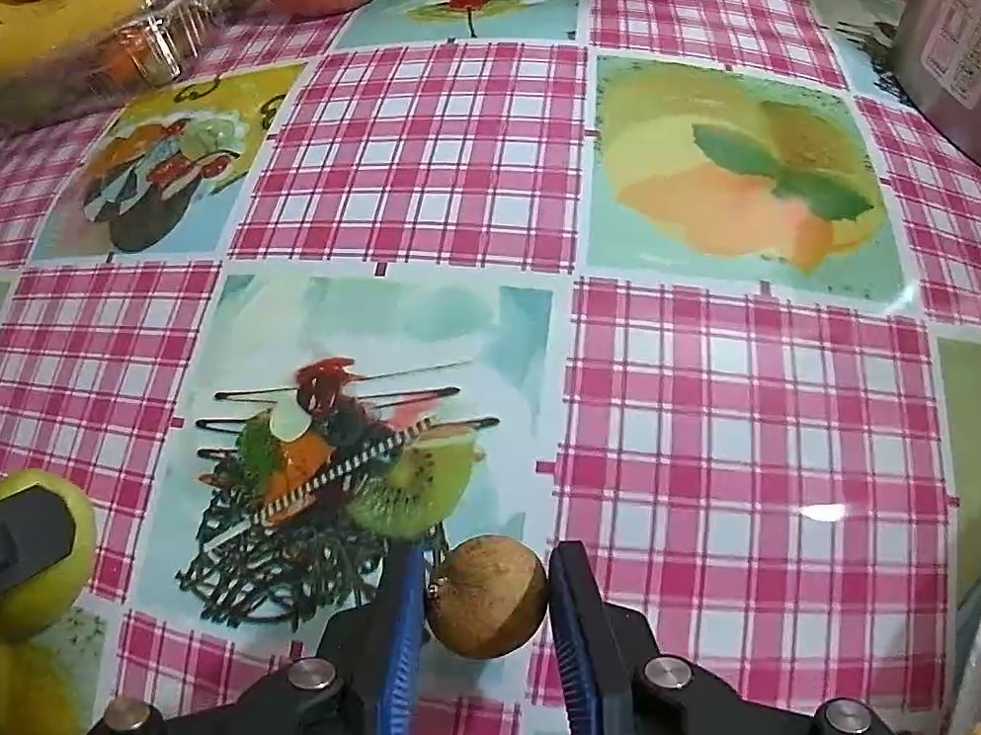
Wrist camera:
Query: What's the minimum gripper opening that fits around the rough round brown fruit at (490, 588)? Answer in a sentence.
Result: Side to side, the width of the rough round brown fruit at (490, 588) is about 22 millimeters.
Query: What's the z-distance of the rough round brown fruit at (490, 588) from the camera? Answer in a sentence.
Result: From where the picture was taken, the rough round brown fruit at (490, 588) is about 108 millimeters away.
